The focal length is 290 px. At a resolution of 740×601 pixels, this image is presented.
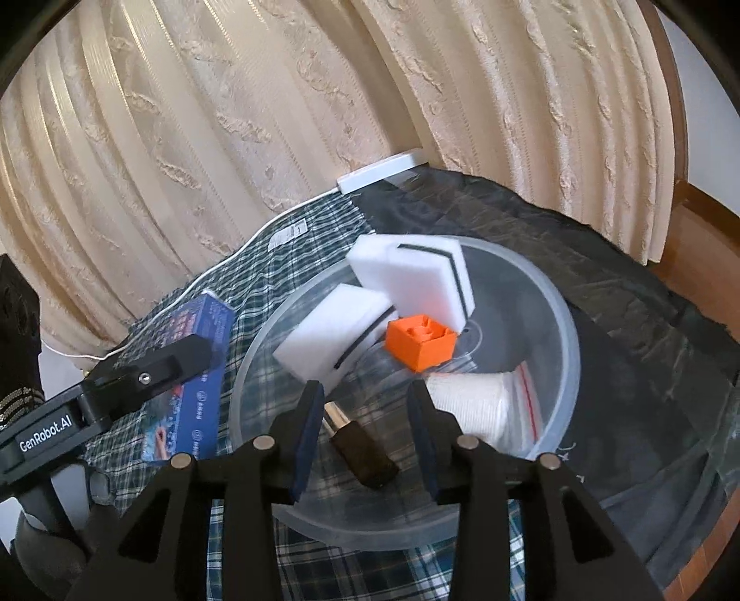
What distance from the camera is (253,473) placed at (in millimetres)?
62

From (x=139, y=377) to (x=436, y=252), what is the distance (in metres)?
0.17

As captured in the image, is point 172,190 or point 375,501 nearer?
point 375,501

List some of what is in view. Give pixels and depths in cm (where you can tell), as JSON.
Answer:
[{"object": "clear bowl", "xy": [562, 323]}, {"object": "orange block", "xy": [421, 340], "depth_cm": 16.3}, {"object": "white roll", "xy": [477, 402], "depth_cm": 11.5}, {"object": "small dark bottle", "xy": [361, 444], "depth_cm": 14.0}]

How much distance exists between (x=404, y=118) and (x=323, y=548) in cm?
62.1

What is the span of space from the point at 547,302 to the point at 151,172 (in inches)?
25.96

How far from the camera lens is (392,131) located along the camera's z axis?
0.49 m

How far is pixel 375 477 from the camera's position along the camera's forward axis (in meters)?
0.13

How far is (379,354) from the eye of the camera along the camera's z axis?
205 mm

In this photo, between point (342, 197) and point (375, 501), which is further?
point (342, 197)

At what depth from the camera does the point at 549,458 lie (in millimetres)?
62

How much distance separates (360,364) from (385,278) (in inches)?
2.58

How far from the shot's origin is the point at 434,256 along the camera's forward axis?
161 millimetres

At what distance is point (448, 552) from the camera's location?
95 mm

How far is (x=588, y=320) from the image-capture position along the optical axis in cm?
14.7

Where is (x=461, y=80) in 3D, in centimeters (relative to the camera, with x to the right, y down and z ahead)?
(18.1, -44.3, 37.3)

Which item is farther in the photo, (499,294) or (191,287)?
(191,287)

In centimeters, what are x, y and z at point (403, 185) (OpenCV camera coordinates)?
(6.4, -22.1, 44.1)
